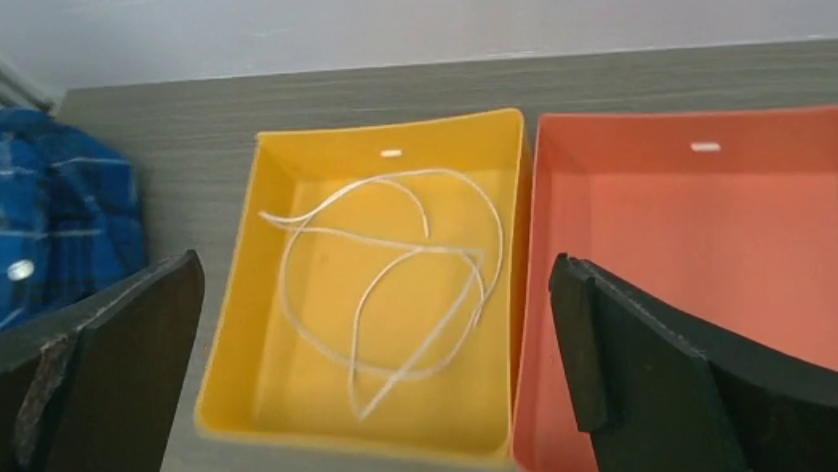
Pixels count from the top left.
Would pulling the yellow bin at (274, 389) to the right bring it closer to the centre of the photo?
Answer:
yes
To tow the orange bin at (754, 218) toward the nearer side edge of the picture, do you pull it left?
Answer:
no
